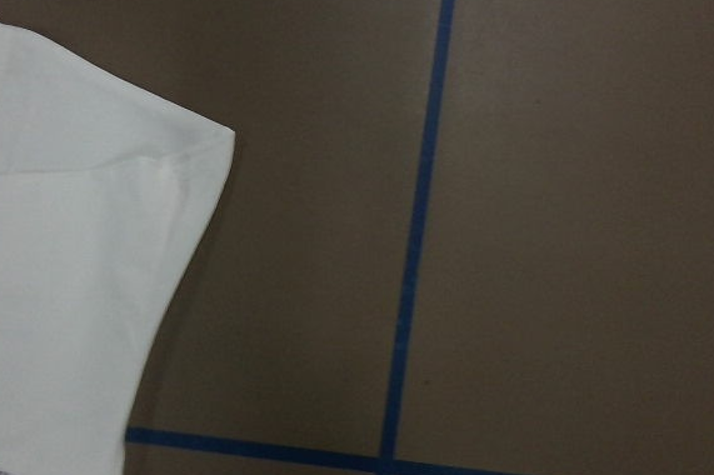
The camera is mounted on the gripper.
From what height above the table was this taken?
It's 0.401 m up.
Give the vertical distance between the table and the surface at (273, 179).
Its height is 0.000 m.
